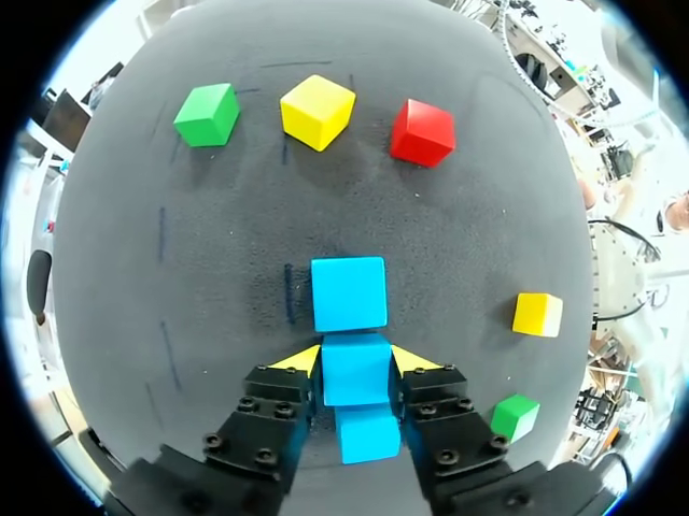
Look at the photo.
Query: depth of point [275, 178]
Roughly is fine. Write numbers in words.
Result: twelve centimetres
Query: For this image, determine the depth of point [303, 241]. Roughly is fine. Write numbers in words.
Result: twelve centimetres
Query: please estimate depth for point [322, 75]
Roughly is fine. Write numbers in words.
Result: thirteen centimetres
